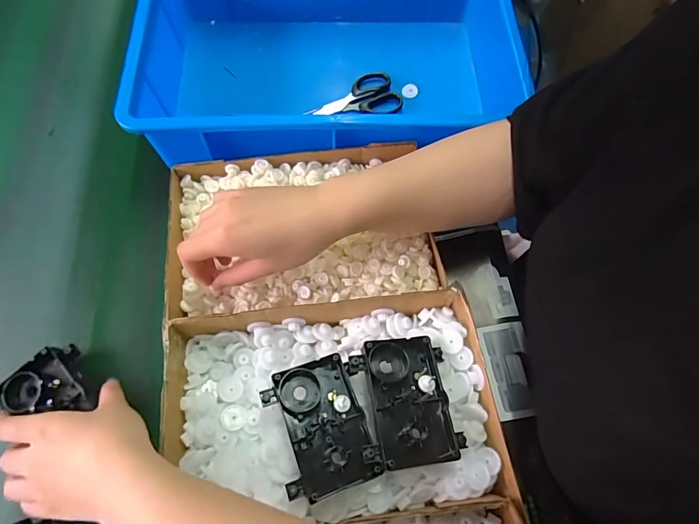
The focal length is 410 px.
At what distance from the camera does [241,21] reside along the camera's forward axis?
55.4 cm

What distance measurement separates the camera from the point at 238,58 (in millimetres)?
542

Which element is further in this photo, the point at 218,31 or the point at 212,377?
the point at 218,31

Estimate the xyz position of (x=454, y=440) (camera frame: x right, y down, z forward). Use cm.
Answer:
(8.3, 14.1, 32.3)

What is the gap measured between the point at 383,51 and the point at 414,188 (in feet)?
1.04

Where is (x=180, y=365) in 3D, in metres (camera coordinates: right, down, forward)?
(-0.148, 0.091, 0.363)

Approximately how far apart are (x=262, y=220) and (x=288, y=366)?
13.9 centimetres

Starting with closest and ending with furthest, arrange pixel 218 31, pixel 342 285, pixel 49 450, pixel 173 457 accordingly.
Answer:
pixel 49 450, pixel 173 457, pixel 342 285, pixel 218 31

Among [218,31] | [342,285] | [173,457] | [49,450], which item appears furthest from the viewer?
[218,31]

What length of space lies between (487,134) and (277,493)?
1.135 ft

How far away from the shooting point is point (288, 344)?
0.39m

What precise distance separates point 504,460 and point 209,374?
257 mm

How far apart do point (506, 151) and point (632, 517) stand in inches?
10.55

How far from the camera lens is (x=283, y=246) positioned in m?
0.33

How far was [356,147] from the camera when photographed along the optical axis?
435mm

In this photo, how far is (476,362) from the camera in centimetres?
35.4

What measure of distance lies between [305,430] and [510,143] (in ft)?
0.96

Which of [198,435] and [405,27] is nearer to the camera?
[198,435]

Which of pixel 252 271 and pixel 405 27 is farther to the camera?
pixel 405 27

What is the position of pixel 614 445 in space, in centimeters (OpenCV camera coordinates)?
(16.5, 11.4, 25.3)

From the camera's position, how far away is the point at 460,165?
1.157 feet

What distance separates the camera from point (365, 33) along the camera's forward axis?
57.0 cm

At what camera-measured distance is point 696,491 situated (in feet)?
0.71
